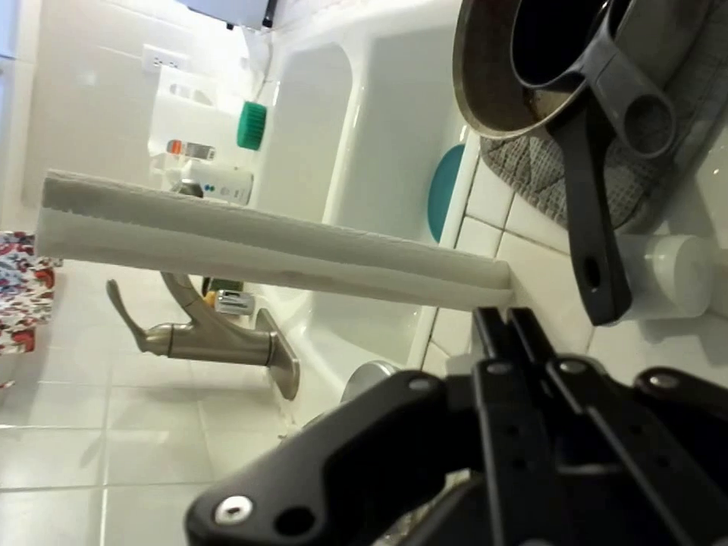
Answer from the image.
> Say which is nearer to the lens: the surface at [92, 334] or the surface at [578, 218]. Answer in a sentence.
The nearer to the camera, of the surface at [92, 334] and the surface at [578, 218], is the surface at [578, 218].
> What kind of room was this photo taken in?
A kitchen
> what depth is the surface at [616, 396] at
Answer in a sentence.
The distance between the lens and the surface at [616, 396] is 0.109 m.
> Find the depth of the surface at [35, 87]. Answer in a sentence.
From where the picture was taken, the surface at [35, 87] is about 1.650 m away.
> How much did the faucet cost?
I can't tell the faucet's price from the photo.
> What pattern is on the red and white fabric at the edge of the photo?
A floral-looking print
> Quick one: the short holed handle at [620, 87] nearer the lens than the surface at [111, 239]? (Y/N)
Y
